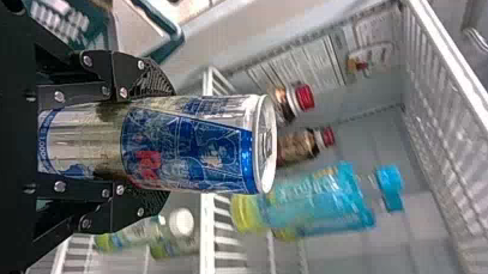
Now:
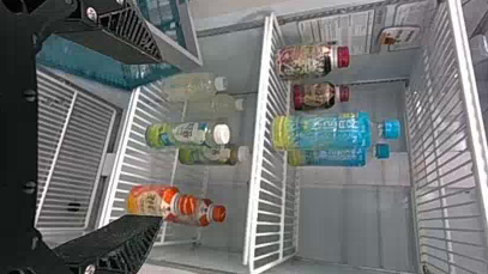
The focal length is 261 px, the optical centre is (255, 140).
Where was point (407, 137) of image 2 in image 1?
[423, 171]
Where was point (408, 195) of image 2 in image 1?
[449, 248]
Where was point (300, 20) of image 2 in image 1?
[248, 67]
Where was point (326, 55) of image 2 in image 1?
[283, 101]
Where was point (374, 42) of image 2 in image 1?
[345, 71]
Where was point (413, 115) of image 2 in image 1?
[422, 143]
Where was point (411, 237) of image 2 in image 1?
out of view
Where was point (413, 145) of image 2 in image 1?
[434, 181]
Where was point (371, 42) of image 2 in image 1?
[341, 72]
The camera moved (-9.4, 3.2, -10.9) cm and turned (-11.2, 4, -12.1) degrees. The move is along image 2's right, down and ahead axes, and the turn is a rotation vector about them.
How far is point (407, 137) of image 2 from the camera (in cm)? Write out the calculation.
Same point in image 1: (423, 171)
Lens distortion: small
With the camera's turn undone = (423, 171) rotated by (11.2, -4, 12.1) degrees = (392, 151)
Shift in x = 392 - 407 = -15 px
Pixels from centre = 392 - 255 = 137 px
Depth = (focal length * move right - pixels from centre * move ahead) / shift = (261 * (-9.4) - 137 * (-10.9)) / (-15) = (-2453.4 - (-1493.3)) / (-15) = -960.1 / (-15) = 64.0 cm
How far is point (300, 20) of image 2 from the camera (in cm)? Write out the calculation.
Same point in image 1: (248, 67)
Lens distortion: small
With the camera's turn undone = (248, 67) rotated by (11.2, -4, 12.1) degrees = (251, 6)
Shift in x = 251 - 300 = -49 px
Pixels from centre = 251 - 255 = -4 px
Depth = (focal length * move right - pixels from centre * move ahead) / shift = (261 * (-9.4) - (-4) * (-10.9)) / (-49) = (-2453.4 - 43.6) / (-49) = -2497 / (-49) = 51.0 cm
